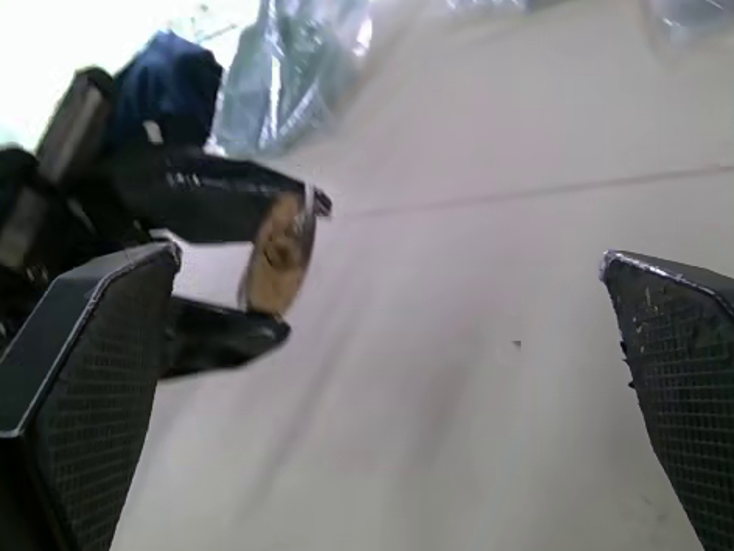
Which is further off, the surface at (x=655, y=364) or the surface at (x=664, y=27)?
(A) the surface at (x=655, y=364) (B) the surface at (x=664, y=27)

B

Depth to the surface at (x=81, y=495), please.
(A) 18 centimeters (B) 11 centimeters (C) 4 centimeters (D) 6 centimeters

D

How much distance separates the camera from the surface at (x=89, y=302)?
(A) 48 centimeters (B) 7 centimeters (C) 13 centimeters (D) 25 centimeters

B

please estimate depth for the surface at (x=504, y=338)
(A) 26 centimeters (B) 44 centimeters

A

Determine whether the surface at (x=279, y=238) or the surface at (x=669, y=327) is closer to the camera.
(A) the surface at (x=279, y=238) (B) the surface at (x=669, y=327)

B

